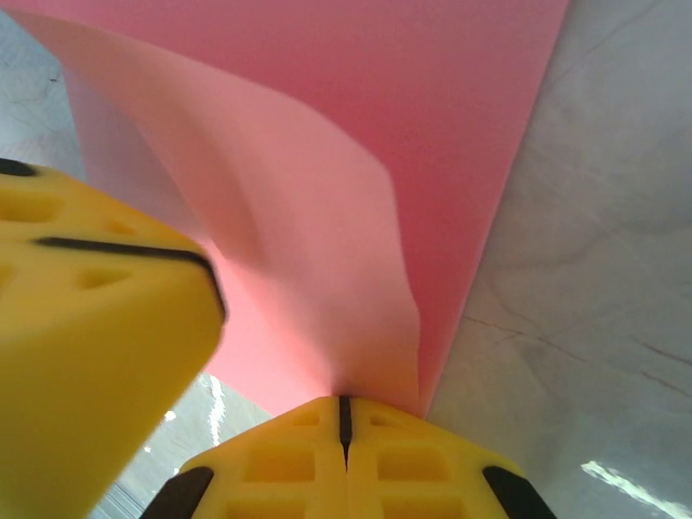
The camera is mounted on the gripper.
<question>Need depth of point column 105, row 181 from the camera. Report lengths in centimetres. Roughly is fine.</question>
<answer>11</answer>
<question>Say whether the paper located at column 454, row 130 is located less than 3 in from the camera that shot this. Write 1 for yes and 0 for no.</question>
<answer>1</answer>
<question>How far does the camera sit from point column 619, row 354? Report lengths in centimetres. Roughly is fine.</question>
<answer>6</answer>
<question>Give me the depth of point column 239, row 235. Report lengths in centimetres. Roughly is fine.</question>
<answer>9</answer>
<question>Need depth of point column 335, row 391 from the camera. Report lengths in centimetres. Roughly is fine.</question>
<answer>9</answer>
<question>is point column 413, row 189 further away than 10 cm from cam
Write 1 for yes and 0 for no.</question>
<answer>0</answer>
